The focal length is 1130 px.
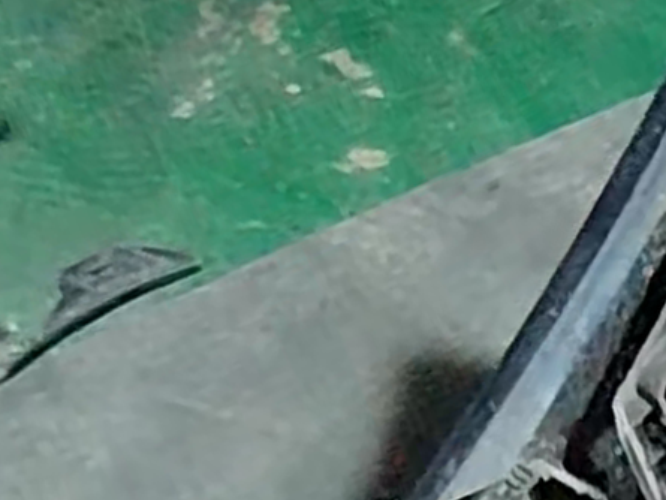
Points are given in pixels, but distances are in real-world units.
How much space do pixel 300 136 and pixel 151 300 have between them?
239 millimetres

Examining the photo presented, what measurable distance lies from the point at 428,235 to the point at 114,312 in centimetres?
26.7

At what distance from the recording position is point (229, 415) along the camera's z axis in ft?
2.843

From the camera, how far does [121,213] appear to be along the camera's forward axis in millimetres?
1031

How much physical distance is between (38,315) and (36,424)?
0.110 meters

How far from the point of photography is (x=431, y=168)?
108.3 cm

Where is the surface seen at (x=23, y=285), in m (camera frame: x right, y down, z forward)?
(-0.250, 0.028, 0.972)

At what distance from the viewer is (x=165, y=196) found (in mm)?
1045

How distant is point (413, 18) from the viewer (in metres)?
1.235

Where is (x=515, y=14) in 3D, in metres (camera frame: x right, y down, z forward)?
(0.202, -0.260, 1.228)

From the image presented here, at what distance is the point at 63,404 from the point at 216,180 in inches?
10.57

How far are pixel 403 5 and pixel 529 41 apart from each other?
0.150 metres

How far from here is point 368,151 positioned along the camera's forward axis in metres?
1.090

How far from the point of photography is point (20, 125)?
1106 millimetres

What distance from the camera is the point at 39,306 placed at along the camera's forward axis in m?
0.961

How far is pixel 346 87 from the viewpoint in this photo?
1.156m

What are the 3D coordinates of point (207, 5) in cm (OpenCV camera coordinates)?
(-12.9, -25.9, 121.4)

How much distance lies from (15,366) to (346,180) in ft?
1.110
